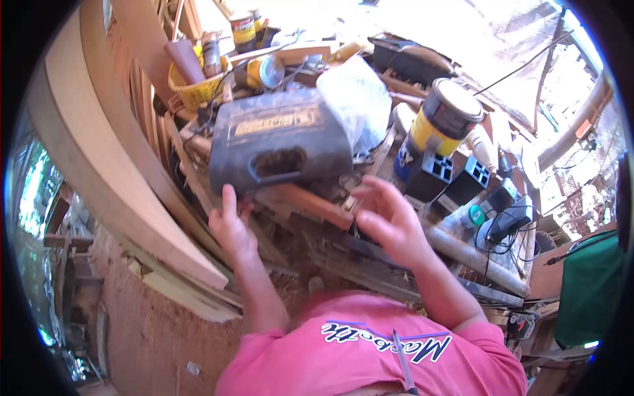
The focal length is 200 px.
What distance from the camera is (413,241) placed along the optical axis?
26.0 centimetres

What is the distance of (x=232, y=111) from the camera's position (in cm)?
38.8

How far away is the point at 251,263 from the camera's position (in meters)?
0.336

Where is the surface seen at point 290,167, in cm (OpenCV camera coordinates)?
(-6.4, -6.5, 39.8)

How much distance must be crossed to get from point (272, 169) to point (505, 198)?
0.535 metres

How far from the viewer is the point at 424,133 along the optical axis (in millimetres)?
327

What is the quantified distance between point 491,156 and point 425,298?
42.2 centimetres

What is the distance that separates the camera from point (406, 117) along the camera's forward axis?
45.7 cm

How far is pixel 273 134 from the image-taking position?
357 mm

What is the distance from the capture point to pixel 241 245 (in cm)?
32.3

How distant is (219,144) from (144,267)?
0.544 metres

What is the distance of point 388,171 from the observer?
0.477m

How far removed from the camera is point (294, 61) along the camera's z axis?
0.519 m

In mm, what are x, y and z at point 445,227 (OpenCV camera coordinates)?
(293, 65, 417)

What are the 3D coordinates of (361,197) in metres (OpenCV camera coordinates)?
(0.066, -0.004, 0.337)

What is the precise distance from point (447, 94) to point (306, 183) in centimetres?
30.9

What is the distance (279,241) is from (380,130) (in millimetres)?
1227

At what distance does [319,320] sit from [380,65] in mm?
786
